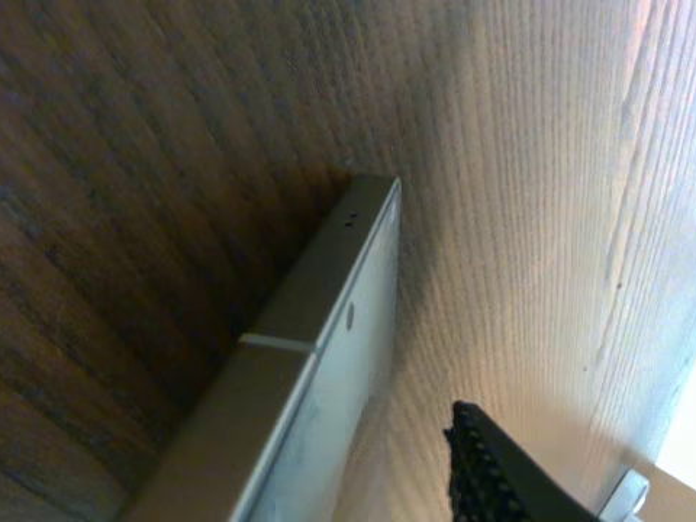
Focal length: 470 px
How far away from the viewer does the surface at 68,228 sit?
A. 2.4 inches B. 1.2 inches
A
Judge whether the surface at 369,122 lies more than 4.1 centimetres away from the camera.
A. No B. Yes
B
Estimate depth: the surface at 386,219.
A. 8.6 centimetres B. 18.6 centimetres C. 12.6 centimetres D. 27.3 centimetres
A
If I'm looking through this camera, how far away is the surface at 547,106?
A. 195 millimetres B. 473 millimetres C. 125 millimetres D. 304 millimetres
C
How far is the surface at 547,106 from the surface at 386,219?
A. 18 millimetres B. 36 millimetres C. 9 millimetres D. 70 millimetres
D
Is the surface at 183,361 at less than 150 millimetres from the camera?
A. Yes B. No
A
